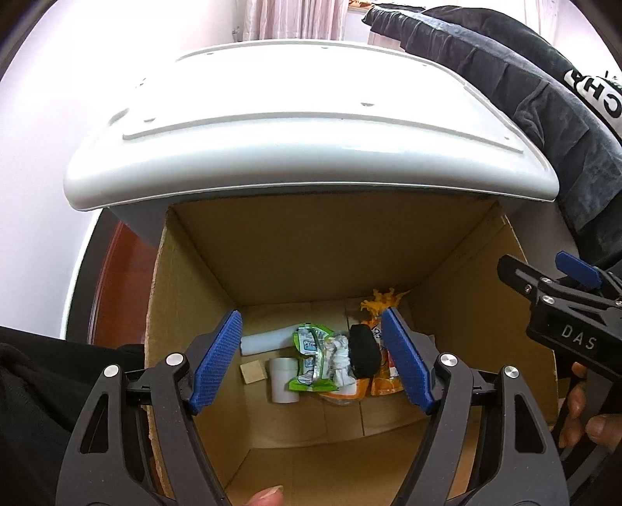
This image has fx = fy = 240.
The image puts the green wrapper at x=311, y=358 at a depth of thirty-four centimetres.
From where the picture was taken, pixel x=212, y=273 is about thirty centimetres away.
The camera depth at the open cardboard box at x=311, y=253 is twenty-eight centimetres.
Between pixel x=387, y=424 and pixel x=286, y=70, the object deeper in the scene is pixel x=387, y=424.
A straight line from the open cardboard box at x=311, y=253 to the white cup at x=283, y=380 would be twenty-two centimetres long.
When pixel x=268, y=372 and pixel x=184, y=93 are compared by camera distance, the farther is pixel x=268, y=372.
From the lens, the white cup at x=283, y=380 is about thirty-five centimetres away.
Comparing pixel x=304, y=225 and pixel x=207, y=273, the smaller distance from the camera belongs to pixel x=304, y=225.
